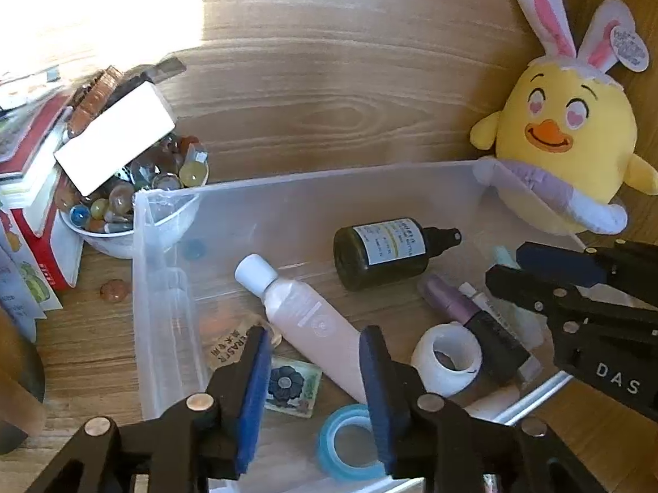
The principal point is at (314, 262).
What are the camera-frame x, y, z coordinates of the pink tube, in millimeters? The axes are x right, y down, z forward. [-3, 42, 190]
Give me the signed offset of the dark spray bottle from the camera along each of the axes x right, y down, z forward, in millimeters. [40, 2, 204]
Estimate where the yellow plush chick is relative to the camera in 3D, returning x, y, z in millimeters with axes x right, y down, z forward. [214, -86, 234]
